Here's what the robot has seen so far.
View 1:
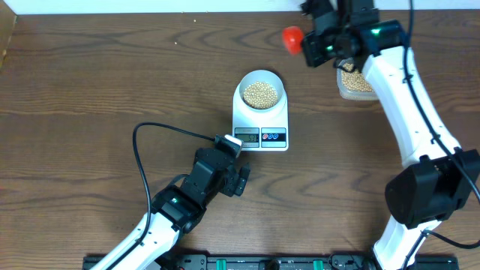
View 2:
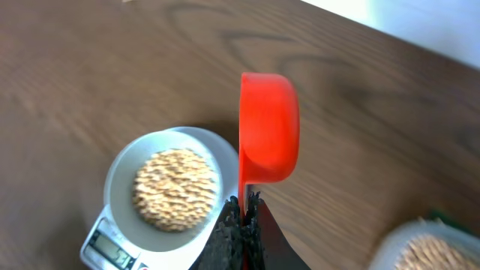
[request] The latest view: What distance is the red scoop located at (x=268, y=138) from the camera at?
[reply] ~3.7 in
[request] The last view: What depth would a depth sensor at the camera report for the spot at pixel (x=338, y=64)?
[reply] ~13.2 in
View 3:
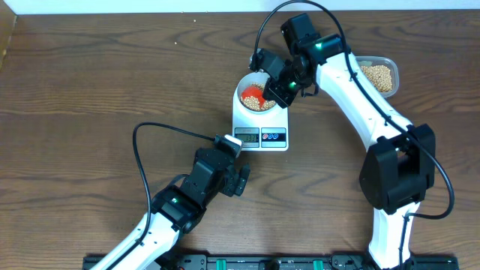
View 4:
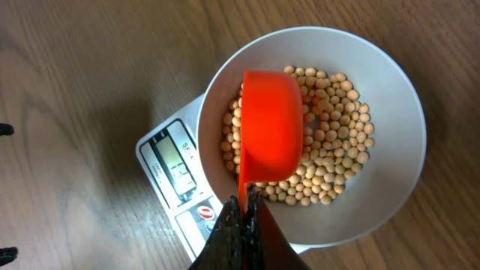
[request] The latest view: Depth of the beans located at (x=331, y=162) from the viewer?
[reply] ~6.3 in
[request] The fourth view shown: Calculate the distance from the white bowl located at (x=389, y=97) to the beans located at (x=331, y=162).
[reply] ~2.0 in
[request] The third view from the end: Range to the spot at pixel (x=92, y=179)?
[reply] ~13.5 in
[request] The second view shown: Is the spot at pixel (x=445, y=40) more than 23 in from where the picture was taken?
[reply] No
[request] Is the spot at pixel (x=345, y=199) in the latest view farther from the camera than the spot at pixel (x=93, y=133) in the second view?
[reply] No
